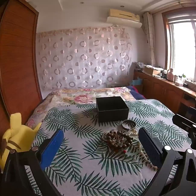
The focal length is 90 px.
From this vantage point, how far off is the spot at pixel (72, 38)? No need to be exact. Spell it out. One hundred seventy-five centimetres.
How far does the spot at pixel (79, 71) lie from the point of view of this shot? No need to be exact. Spell it out. Two hundred nine centimetres.
Give me the depth of the spot at pixel (109, 158). No need to be exact. Spell it out. Twenty-two centimetres.
depth from camera for the spot at pixel (99, 45)
No need to be exact. Spell it out. One hundred ninety-one centimetres.
